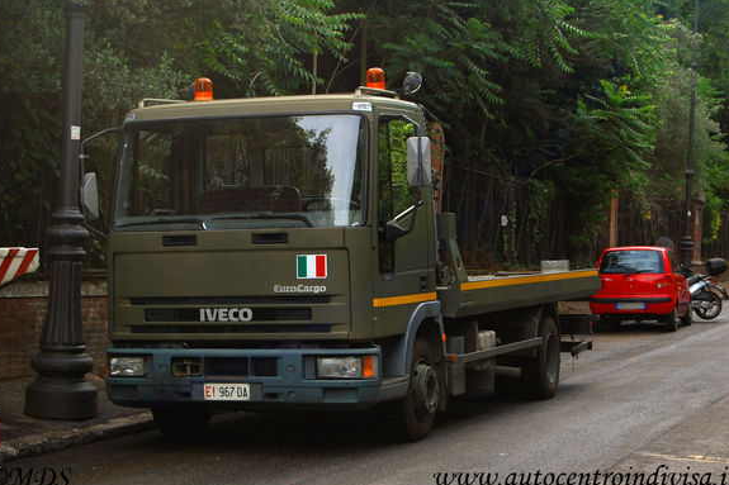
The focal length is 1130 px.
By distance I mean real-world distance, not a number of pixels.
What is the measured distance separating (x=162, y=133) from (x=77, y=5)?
75.1 inches

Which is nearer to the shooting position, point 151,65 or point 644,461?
point 644,461

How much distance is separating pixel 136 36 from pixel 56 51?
179cm

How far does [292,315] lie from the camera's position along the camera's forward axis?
8.47 m

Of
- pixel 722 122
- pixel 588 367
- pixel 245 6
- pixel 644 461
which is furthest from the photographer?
pixel 722 122

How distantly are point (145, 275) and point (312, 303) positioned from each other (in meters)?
1.39

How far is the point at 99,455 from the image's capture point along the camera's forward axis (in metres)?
8.97

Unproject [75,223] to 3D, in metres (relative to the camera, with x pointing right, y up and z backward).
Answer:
(-2.66, 0.17, -10.38)

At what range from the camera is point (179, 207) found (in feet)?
29.0

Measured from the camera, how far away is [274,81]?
57.0 ft

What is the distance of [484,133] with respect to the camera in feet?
82.9

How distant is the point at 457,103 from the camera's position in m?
20.5

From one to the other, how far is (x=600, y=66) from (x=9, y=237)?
15742 millimetres

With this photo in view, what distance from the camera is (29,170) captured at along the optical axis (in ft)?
41.7

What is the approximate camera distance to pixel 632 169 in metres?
28.0

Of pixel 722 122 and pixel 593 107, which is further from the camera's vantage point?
pixel 722 122

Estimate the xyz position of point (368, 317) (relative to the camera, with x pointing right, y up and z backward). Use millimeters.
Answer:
(28, -560, -8447)

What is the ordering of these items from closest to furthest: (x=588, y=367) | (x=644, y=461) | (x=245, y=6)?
(x=644, y=461), (x=245, y=6), (x=588, y=367)

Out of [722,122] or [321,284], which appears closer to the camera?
[321,284]

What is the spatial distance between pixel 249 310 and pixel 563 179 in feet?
71.1

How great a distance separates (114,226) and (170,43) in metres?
5.39

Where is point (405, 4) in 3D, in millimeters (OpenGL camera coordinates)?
(712, 4182, -19790)

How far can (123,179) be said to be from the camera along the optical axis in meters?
9.01
